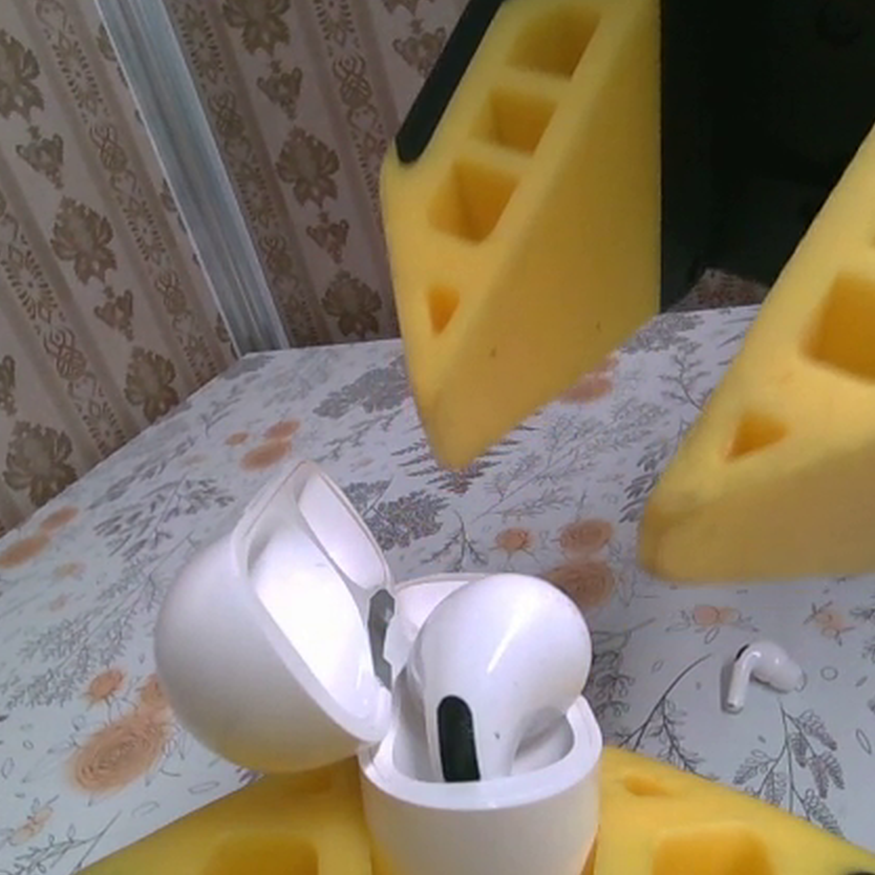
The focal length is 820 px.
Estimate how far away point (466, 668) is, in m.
0.070
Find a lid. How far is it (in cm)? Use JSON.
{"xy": [275, 672], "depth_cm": 6.2}
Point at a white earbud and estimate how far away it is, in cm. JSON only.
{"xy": [498, 666], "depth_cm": 7.0}
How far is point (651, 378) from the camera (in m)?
0.563
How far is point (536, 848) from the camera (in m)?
0.064
